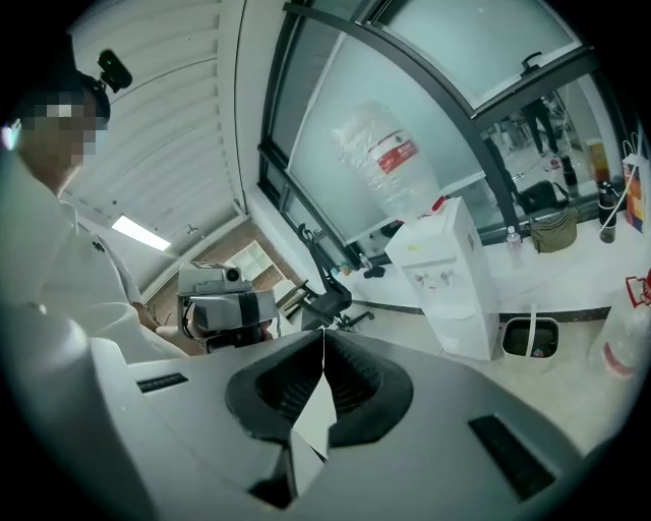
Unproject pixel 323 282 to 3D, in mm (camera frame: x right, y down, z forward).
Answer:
(-12, 209, 1270)

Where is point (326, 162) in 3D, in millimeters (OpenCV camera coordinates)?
(6, -910, 1336)

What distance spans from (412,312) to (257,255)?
300.7 cm

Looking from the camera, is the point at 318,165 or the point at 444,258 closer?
the point at 444,258

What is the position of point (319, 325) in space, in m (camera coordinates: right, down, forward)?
(-0.047, 0.580, 1.251)

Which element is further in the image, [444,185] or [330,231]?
[330,231]

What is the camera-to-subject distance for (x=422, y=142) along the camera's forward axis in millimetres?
694

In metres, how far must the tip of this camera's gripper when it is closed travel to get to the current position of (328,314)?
1.256

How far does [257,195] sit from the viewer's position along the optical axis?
257.2cm

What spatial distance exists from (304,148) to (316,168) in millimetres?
249

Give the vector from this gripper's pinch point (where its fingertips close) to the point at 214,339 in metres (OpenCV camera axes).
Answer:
(-0.109, 0.033, 0.022)

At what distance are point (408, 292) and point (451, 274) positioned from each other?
75.4 centimetres

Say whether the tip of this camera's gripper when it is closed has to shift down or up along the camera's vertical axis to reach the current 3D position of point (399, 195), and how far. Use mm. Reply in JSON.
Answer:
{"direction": "up", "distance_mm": 261}

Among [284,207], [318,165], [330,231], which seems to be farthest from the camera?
[284,207]

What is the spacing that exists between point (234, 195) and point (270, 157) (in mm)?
1470

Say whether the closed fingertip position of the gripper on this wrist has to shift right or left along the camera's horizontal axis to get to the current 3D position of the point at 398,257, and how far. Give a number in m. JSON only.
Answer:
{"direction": "right", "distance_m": 0.307}

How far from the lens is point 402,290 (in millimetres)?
1184

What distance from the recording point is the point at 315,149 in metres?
1.299

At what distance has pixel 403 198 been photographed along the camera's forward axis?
47.0 centimetres

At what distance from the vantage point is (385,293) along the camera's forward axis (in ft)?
4.612

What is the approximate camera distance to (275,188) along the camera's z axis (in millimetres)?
2522

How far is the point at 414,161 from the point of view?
414 millimetres

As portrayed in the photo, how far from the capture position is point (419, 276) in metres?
0.572

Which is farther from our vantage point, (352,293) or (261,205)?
(261,205)

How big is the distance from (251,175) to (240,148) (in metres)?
0.678

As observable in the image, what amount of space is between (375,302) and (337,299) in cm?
56.2

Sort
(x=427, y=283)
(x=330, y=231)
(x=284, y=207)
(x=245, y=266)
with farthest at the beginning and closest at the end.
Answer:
(x=245, y=266), (x=284, y=207), (x=330, y=231), (x=427, y=283)
